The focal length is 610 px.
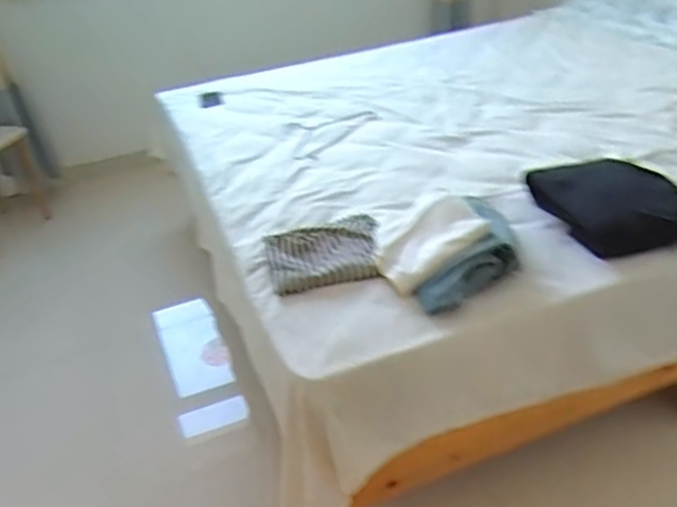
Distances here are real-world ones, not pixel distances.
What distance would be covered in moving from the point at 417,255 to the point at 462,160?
536 millimetres

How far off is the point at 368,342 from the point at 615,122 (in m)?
1.05

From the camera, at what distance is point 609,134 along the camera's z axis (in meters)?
1.58

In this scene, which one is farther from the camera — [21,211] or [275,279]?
[21,211]

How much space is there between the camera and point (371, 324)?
104.1 cm

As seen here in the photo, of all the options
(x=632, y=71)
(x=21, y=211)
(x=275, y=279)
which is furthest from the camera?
(x=21, y=211)

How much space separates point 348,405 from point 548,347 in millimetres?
354

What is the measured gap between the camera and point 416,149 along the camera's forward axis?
5.426 ft

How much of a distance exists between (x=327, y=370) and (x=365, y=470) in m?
0.19

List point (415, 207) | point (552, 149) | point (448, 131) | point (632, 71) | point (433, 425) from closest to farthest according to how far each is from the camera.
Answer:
point (433, 425) → point (415, 207) → point (552, 149) → point (448, 131) → point (632, 71)

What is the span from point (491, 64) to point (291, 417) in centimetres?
160.9

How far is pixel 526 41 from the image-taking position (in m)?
2.31

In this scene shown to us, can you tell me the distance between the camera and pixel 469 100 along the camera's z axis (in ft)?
6.21

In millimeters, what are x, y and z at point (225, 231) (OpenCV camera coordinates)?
(-261, -50, 1405)

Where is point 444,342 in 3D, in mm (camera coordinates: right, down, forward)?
(174, 146, 1004)

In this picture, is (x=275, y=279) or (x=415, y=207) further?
(x=415, y=207)

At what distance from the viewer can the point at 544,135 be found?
1613 mm

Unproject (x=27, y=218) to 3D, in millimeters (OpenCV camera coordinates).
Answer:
(-1206, -134, 2331)

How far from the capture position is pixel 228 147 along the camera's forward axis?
177.2 cm

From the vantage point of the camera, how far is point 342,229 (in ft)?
4.26

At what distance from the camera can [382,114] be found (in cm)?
189.5

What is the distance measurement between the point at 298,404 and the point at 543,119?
1.14m

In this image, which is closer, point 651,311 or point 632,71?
point 651,311
